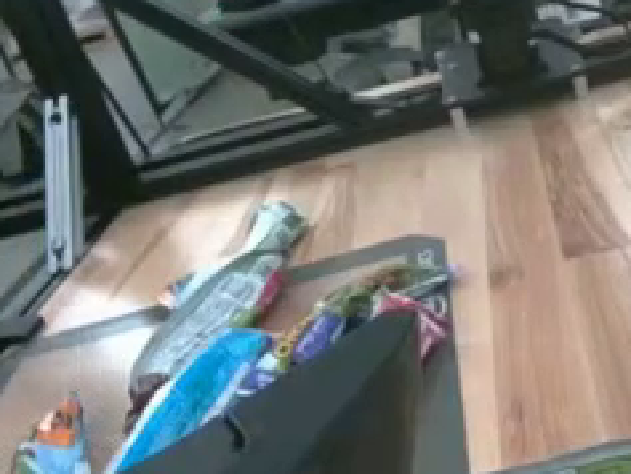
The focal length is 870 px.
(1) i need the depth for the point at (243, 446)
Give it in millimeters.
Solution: about 73 millimeters
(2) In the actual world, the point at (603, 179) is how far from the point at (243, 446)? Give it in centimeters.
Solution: about 51.5 centimeters
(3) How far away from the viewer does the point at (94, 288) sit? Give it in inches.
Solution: about 26.5 inches
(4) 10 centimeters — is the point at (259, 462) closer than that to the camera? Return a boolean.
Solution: true
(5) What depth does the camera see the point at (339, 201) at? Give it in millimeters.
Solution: about 673 millimeters
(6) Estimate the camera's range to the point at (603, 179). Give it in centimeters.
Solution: about 54.7 centimeters
